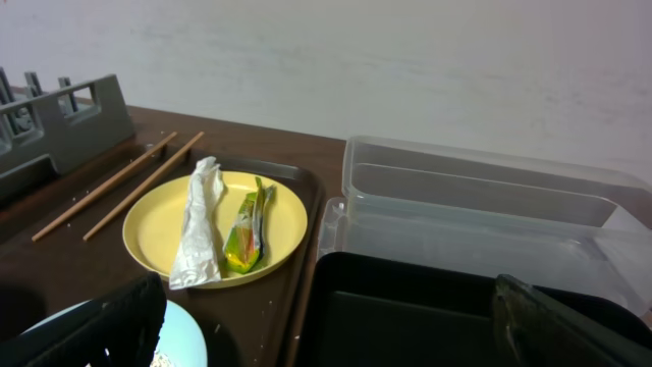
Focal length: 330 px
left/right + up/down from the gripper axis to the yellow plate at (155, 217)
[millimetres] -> 186 millimetres to the left, 114 millimetres down
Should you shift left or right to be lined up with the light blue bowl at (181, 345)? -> Left
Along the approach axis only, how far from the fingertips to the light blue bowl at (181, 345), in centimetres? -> 7.7 centimetres
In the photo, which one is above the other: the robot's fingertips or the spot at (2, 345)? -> The robot's fingertips
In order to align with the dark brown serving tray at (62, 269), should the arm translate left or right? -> Left
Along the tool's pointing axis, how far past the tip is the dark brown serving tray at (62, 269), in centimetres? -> 16.1 centimetres
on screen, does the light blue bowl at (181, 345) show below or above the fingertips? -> Below
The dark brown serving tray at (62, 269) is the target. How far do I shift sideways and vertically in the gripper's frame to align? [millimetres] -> 235 millimetres to the left, 123 millimetres down
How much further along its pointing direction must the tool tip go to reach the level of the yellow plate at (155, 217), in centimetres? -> 23.9 centimetres
